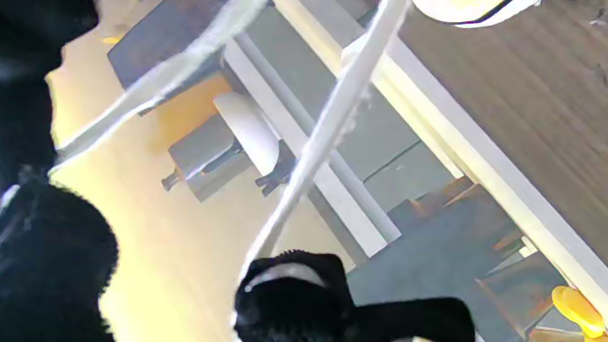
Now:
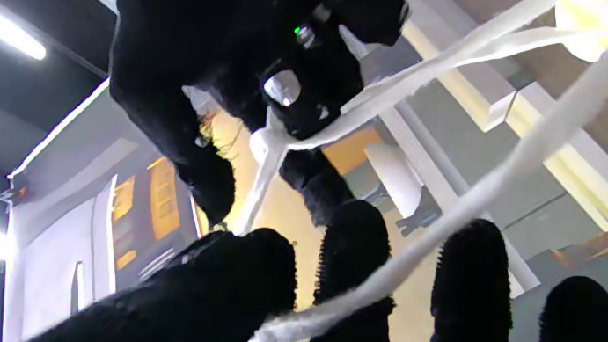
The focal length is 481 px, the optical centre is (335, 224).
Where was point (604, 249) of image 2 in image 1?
[457, 195]
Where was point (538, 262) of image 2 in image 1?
[398, 213]
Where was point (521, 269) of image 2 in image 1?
[382, 221]
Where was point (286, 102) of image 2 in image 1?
moved
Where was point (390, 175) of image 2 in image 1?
[244, 128]
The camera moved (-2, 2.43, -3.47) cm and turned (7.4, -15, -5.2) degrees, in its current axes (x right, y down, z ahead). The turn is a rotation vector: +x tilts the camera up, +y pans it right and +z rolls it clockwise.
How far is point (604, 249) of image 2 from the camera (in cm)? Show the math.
Match in image 1: (457, 195)
Lens distortion: small
With the camera's turn undone = (457, 195) rotated by (-7.4, 15, 5.2) degrees = (604, 276)
Shift in y = 276 - 249 = 27 px
Pixels from centre = 276 - 224 = 52 px
Depth = (focal length * move down - pixels from centre * move ahead) / shift = (481 * 2.43 - 52 * (-3.47)) / 27 = (1168.83 - (-180.44)) / 27 = 1349.27 / 27 = 50.0 cm
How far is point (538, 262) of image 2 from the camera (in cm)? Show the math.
Match in image 1: (398, 213)
Lens distortion: small
With the camera's turn undone = (398, 213) rotated by (-7.4, 15, 5.2) degrees = (533, 289)
Shift in y = 289 - 262 = 27 px
Pixels from centre = 289 - 224 = 65 px
Depth = (focal length * move down - pixels from centre * move ahead) / shift = (481 * 2.43 - 65 * (-3.47)) / 27 = (1168.83 - (-225.55)) / 27 = 1394.38 / 27 = 51.6 cm
